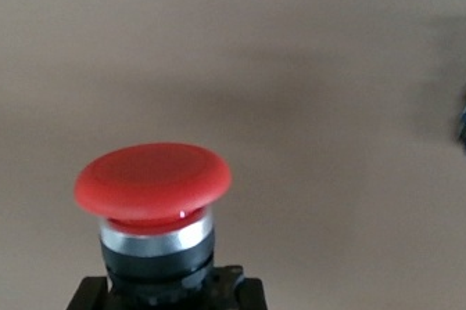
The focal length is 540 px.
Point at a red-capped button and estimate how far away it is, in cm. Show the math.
Pixel: (149, 186)
Edges: (75, 188), (226, 188)
Span in the image = 226 - 75 = 151 px
Real span: about 3.7 cm
Depth = focal length * real span / span in the image = 540 * 3.7 / 151 = 13.2 cm
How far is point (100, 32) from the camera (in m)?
0.347
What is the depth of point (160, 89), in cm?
35.5
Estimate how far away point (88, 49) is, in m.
0.352
